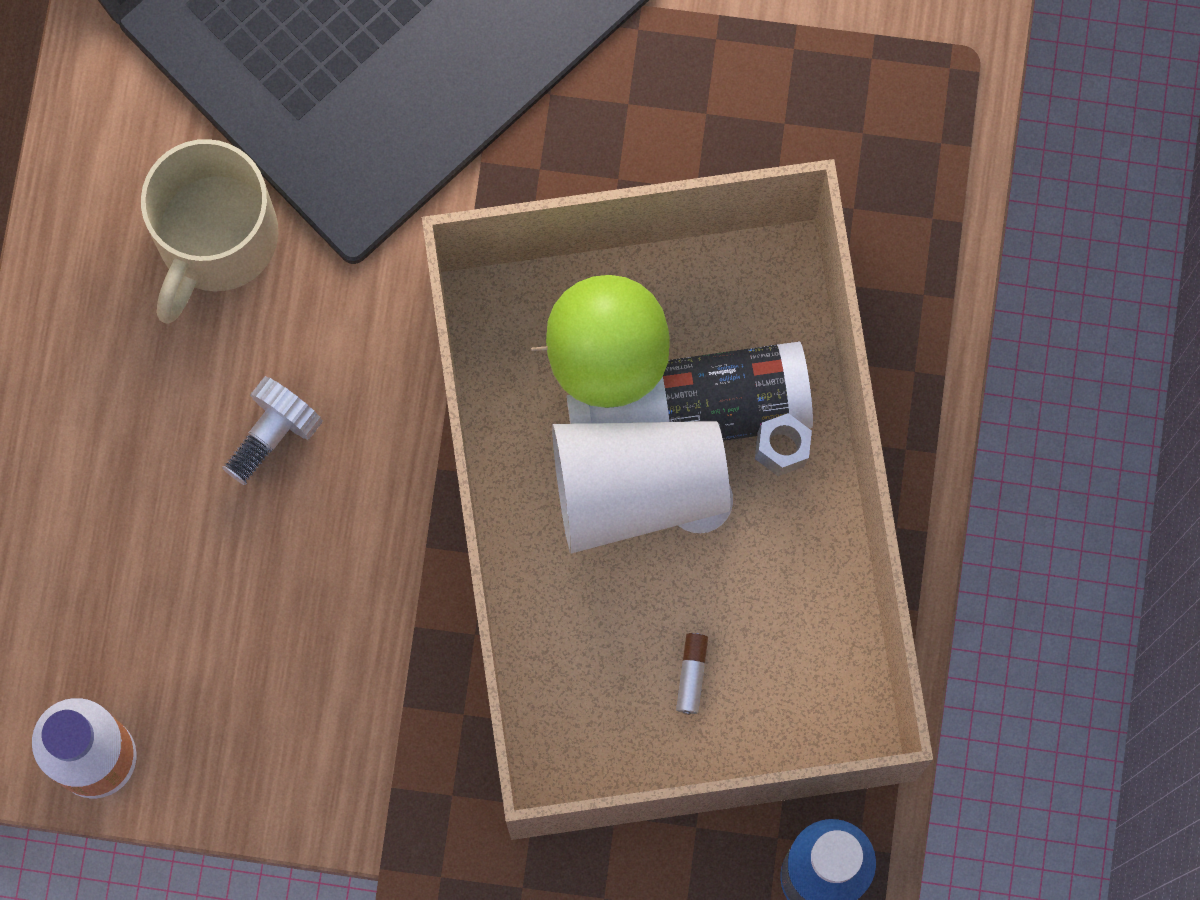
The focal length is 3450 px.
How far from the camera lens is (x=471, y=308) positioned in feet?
7.41

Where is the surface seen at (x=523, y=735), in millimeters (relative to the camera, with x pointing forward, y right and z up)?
(2203, -49, -182)

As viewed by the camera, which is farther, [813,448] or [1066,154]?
[1066,154]

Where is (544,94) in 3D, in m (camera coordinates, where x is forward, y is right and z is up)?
(2.290, -0.037, 0.236)

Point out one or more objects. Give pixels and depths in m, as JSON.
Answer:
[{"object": "battery", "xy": [692, 673], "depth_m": 2.196}, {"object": "mug", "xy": [207, 220], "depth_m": 2.274}]

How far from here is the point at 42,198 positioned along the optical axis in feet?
7.48

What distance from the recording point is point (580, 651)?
7.262 feet

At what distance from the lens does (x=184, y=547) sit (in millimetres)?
2234

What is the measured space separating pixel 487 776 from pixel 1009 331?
3.541ft

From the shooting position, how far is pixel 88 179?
2.28 m

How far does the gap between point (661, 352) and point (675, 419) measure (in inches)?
2.46

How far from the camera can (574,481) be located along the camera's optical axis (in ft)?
6.95

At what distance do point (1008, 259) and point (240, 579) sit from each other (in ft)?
3.70

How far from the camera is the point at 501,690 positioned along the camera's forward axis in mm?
2208

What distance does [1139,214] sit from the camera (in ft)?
10.35

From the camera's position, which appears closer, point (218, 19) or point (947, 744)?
point (218, 19)

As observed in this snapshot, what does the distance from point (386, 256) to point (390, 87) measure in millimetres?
113

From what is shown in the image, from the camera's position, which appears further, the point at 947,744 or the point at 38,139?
the point at 947,744
